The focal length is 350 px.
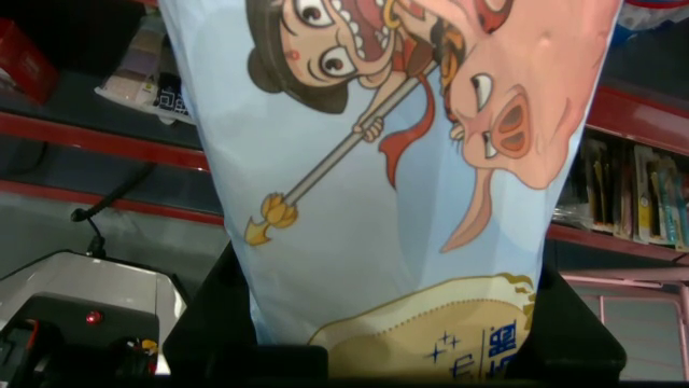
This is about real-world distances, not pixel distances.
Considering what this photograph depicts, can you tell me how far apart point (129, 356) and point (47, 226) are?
44.6 centimetres

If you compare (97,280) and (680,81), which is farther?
(97,280)

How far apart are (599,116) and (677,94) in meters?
0.068

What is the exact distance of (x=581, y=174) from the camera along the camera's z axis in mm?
767

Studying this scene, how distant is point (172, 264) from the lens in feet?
3.285

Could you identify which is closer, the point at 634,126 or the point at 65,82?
the point at 634,126

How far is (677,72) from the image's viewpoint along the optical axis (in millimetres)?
327

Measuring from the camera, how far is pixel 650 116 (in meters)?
0.328

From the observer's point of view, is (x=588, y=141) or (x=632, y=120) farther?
(x=588, y=141)

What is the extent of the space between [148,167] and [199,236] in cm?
23.6

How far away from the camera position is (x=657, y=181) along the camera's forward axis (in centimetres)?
82.7

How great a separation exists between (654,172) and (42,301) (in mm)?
1448

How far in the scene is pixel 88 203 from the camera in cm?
94.3

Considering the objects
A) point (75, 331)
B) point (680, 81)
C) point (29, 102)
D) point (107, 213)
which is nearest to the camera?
point (680, 81)

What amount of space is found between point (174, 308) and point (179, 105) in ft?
1.679

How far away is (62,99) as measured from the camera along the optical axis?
0.584 metres

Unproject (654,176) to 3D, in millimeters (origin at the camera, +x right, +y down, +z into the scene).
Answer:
(740, -42, 826)

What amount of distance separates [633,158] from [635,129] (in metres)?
0.625

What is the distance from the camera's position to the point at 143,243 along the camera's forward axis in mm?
993

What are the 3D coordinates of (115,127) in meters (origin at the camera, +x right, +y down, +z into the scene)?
(-0.383, -0.112, 0.593)

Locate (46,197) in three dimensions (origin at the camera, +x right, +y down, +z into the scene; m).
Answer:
(-0.792, 0.010, 0.941)

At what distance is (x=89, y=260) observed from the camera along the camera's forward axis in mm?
824

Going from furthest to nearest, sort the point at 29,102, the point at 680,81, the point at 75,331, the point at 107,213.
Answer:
the point at 107,213 > the point at 75,331 > the point at 29,102 > the point at 680,81
